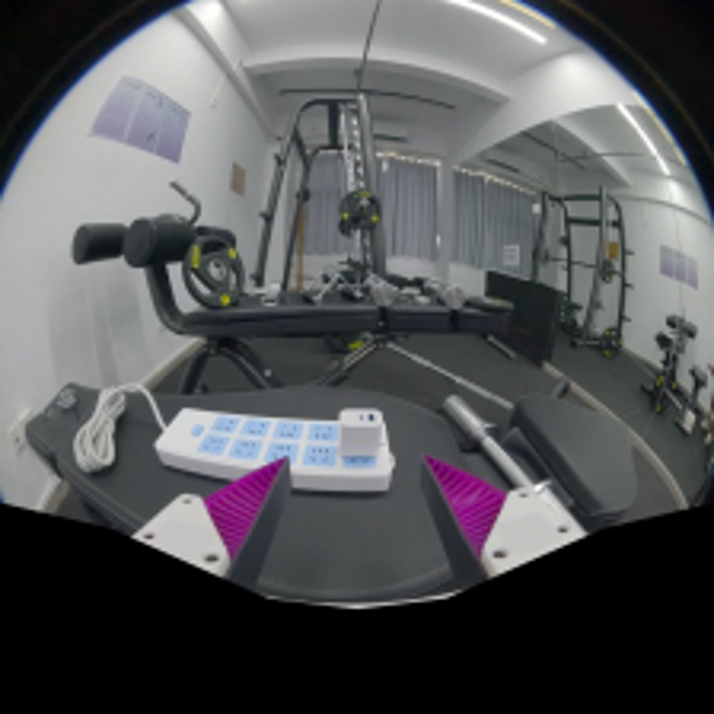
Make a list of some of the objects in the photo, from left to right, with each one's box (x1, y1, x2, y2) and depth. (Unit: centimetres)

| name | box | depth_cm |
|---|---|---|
| black weight bench | [73, 217, 510, 395] | 55.3 |
| white power strip | [156, 408, 395, 491] | 29.3 |
| black weight plate | [182, 236, 245, 309] | 84.4 |
| gray curtain | [306, 153, 437, 261] | 415.9 |
| white charger | [338, 408, 386, 456] | 28.0 |
| gray curtain | [453, 172, 539, 277] | 439.9 |
| black flat panel | [484, 271, 564, 367] | 207.1 |

